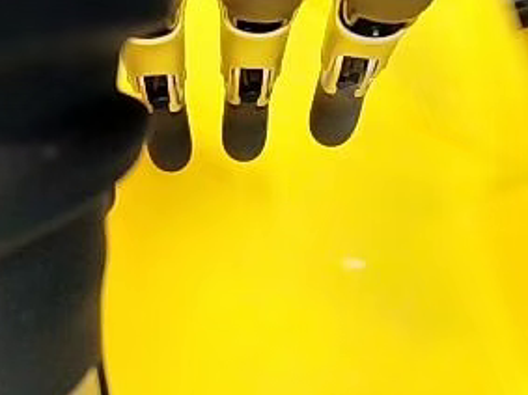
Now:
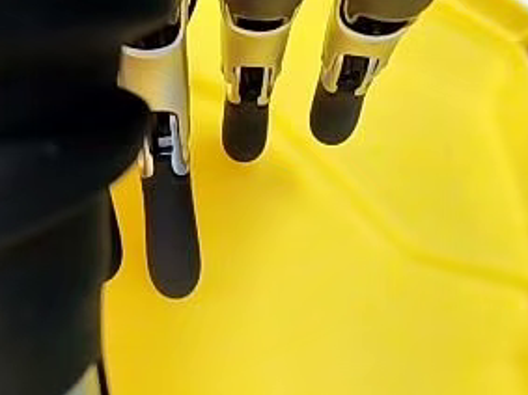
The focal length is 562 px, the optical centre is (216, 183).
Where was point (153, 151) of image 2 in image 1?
on the gripper
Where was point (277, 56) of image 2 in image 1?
on the gripper
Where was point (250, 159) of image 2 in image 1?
on the gripper
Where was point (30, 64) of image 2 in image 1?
on the gripper
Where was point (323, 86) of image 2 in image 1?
on the gripper
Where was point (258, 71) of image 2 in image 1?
on the gripper
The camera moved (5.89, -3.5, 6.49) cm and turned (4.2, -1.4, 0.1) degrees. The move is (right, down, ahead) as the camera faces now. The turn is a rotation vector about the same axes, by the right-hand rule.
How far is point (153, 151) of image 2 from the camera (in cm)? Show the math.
In image 1: it moves with the camera, so can't triangulate
Depth by eye ~ 14.4 cm
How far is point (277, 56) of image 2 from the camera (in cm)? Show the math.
In image 1: it moves with the camera, so can't triangulate
Depth by eye ~ 14.2 cm
